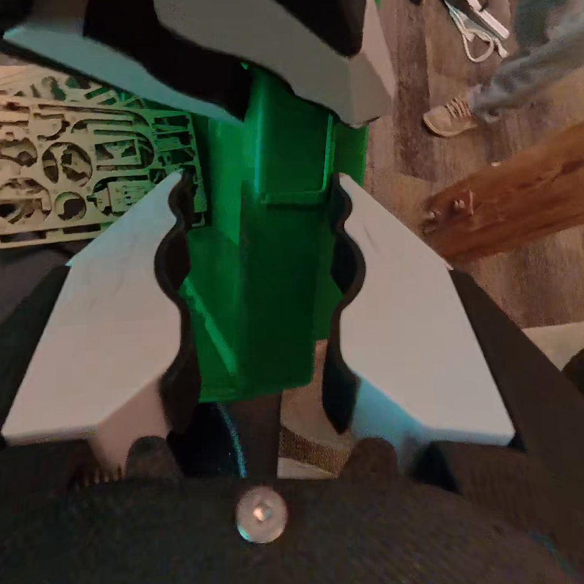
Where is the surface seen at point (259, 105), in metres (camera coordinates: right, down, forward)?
(-0.010, -0.054, 0.114)

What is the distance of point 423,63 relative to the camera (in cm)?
160.6

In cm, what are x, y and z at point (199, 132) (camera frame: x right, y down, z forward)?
(-7.7, -13.4, 33.2)

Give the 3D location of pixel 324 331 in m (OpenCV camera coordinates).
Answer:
(0.012, 0.013, 0.174)

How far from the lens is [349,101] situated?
0.104 m

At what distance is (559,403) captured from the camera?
7.3 cm

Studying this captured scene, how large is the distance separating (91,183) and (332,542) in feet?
0.998

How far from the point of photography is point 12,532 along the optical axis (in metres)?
0.054

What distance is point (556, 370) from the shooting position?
7.8cm

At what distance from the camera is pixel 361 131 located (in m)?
0.157

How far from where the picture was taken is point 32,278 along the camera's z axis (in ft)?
0.918

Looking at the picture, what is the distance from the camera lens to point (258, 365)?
0.482 feet

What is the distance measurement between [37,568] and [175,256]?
0.206 feet

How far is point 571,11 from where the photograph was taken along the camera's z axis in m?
1.199
